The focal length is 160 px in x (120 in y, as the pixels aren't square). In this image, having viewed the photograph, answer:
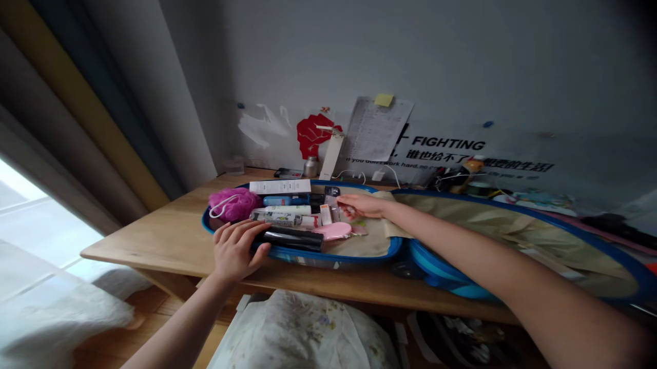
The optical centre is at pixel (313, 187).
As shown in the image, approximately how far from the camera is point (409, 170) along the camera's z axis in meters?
0.77

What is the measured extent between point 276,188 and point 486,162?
90.4 centimetres

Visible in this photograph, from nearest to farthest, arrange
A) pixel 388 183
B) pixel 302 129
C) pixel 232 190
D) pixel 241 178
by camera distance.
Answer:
1. pixel 232 190
2. pixel 302 129
3. pixel 241 178
4. pixel 388 183

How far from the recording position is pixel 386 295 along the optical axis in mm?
292

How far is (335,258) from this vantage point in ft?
0.88

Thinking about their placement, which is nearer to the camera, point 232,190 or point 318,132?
point 232,190

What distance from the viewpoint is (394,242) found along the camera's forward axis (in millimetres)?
295

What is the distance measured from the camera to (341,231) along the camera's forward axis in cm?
34.4

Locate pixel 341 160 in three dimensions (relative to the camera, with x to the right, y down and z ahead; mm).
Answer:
(125, -162, 736)

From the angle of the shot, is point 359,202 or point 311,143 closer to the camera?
point 359,202

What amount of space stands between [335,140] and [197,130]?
1.675ft

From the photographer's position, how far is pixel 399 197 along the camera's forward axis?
19.30 inches

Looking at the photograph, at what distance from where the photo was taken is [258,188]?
17.44 inches

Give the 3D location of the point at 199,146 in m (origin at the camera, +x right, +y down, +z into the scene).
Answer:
(-0.428, -0.206, 0.609)

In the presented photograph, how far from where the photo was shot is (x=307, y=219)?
1.212ft

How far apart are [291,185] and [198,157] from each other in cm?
45.2

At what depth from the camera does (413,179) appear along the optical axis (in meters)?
0.79

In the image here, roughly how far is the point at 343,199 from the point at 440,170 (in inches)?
23.18

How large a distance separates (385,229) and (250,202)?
30.5 centimetres

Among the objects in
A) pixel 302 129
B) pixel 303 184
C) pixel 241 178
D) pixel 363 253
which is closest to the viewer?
pixel 363 253

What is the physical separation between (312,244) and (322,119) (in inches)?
24.45

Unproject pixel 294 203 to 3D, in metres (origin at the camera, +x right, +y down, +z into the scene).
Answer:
(-0.052, 0.054, 0.428)
